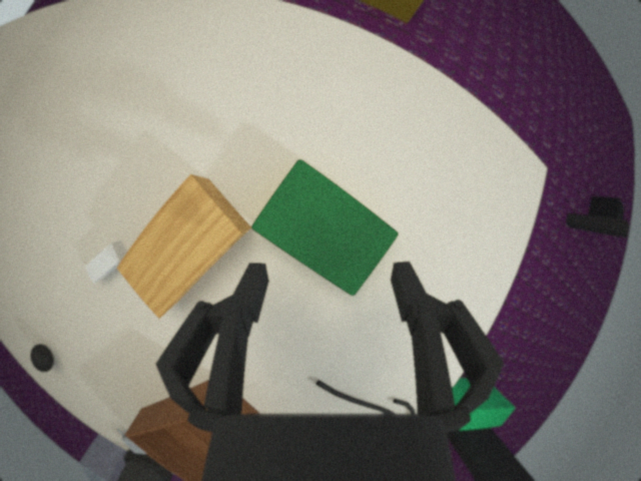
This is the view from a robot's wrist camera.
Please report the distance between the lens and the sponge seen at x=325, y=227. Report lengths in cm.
16.5 cm
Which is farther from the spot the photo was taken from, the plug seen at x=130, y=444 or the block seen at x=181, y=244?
The plug
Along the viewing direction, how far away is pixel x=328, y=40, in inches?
6.7 in
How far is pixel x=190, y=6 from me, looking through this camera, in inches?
5.7 in
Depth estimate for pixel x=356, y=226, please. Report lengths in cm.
16.7 cm
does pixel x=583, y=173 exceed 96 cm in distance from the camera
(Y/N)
Y
